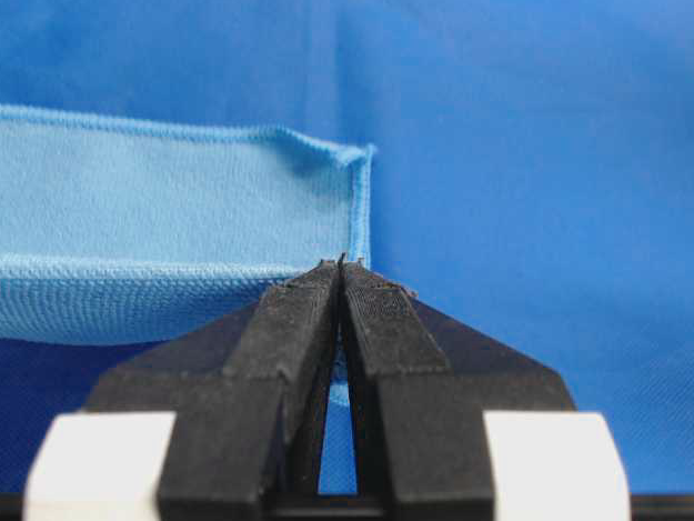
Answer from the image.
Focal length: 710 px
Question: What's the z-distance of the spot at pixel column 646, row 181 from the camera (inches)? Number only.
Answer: 11.2

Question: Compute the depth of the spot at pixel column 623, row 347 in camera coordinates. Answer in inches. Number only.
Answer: 4.2

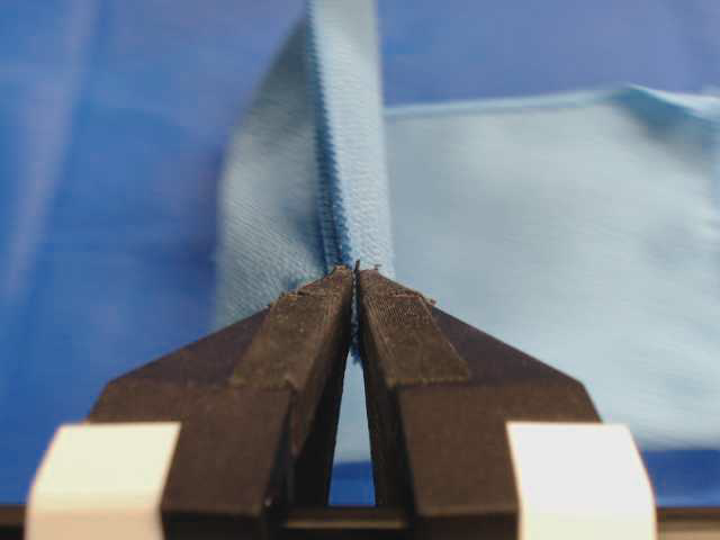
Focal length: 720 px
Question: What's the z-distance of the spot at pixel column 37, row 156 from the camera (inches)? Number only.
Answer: 12.0

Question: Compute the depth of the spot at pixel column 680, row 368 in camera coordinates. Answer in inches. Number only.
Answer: 8.6

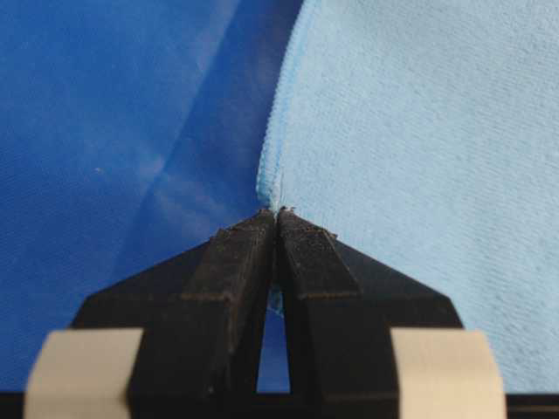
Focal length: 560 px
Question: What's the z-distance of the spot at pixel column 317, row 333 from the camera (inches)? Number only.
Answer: 3.3

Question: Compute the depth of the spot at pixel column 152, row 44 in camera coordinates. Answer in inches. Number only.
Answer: 9.1

